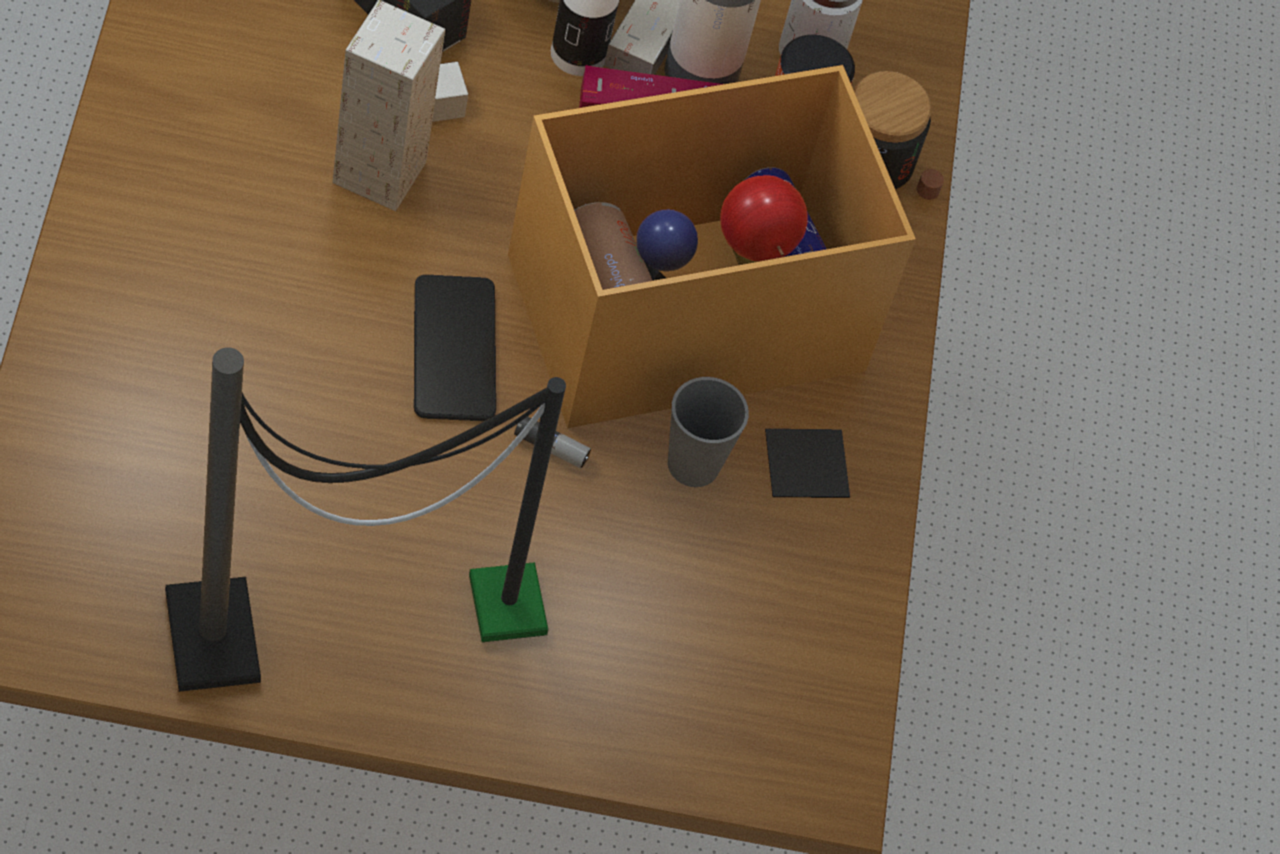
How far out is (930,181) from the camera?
309.1cm

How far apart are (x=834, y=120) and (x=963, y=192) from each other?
110.7 cm

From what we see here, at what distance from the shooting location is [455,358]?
291.7cm

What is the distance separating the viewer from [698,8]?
3018 mm

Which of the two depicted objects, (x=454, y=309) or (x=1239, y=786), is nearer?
(x=454, y=309)

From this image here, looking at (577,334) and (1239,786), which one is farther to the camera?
(1239,786)

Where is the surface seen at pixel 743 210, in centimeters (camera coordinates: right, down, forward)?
(9.3, -19.5, 281.4)

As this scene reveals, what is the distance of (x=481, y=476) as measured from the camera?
2584mm

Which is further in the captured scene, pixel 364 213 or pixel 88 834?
pixel 88 834

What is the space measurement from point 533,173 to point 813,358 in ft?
1.049

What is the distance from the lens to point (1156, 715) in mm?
3644

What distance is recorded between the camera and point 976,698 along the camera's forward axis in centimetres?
362.2

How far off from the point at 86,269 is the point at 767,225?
0.642 m

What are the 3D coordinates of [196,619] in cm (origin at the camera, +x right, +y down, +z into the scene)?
(-38.7, 16.8, 272.9)

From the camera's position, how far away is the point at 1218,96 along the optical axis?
4.154 m

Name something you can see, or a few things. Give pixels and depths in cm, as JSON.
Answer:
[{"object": "battery", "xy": [561, 445], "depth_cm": 287.0}, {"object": "phone", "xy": [454, 348], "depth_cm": 292.3}]

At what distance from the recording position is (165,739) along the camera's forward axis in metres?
3.450

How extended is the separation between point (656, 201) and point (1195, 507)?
1.097 m
